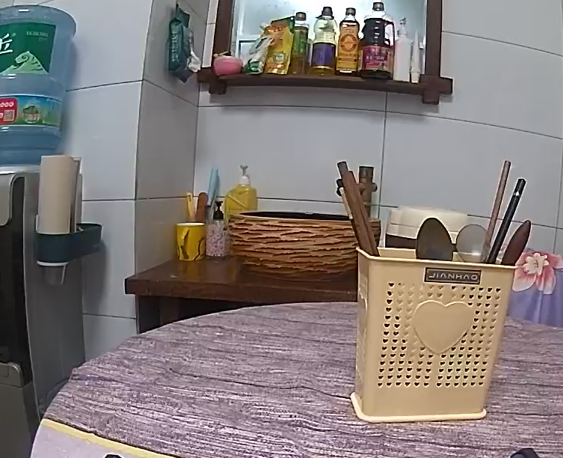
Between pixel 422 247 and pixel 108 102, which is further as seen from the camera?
pixel 108 102

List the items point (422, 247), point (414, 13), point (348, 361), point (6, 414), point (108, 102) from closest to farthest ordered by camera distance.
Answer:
point (422, 247)
point (348, 361)
point (6, 414)
point (108, 102)
point (414, 13)

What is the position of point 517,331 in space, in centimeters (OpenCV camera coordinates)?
(39.1, 15.7, 67.5)

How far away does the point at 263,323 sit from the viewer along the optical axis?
2.258 ft

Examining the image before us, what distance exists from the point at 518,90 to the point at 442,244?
1.15 m

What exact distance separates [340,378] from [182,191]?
3.316 ft

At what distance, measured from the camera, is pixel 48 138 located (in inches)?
39.33

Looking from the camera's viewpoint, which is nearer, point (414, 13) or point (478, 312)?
point (478, 312)

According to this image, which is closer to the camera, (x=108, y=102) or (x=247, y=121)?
(x=108, y=102)

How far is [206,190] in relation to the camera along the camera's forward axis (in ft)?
4.78

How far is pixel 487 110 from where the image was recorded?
1315mm

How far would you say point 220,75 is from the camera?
1.35 m

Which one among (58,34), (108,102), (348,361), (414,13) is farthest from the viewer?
(414,13)

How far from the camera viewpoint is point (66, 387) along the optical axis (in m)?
0.43

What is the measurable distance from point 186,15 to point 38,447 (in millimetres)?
1223

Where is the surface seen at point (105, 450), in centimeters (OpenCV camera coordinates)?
(-14.8, 17.1, 32.2)

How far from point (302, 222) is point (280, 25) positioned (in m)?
0.71

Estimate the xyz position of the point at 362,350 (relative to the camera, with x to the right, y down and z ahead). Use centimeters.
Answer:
(7.3, 10.8, 39.5)

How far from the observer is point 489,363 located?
38.7cm

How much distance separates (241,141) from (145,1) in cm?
55.5

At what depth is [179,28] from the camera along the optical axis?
3.818 ft

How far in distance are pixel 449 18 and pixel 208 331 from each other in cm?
125.0

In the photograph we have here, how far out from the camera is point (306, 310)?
0.78 meters
